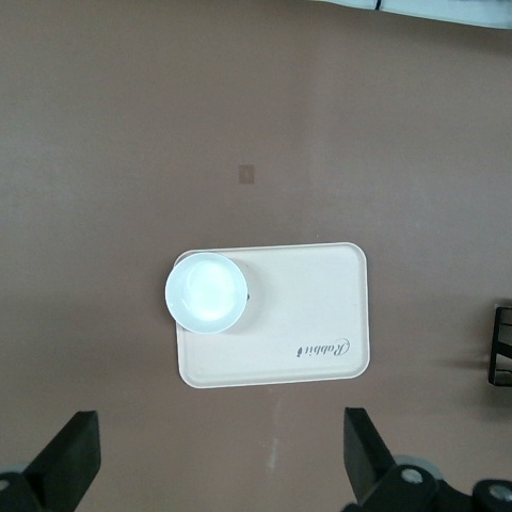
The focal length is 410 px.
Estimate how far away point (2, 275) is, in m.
0.641
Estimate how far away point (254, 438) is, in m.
0.671
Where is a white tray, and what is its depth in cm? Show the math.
Position in the image: (302, 331)
Opposite edges: (268, 247), (275, 383)
Size in the image = √((275 − 268)² + (383 − 247)²) = 136 px
Physical size ≈ 21.8 cm
Distance from the camera = focal length × physical size / size in the image = 410 × 21.8 / 136 = 65.7 cm
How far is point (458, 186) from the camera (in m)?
0.666
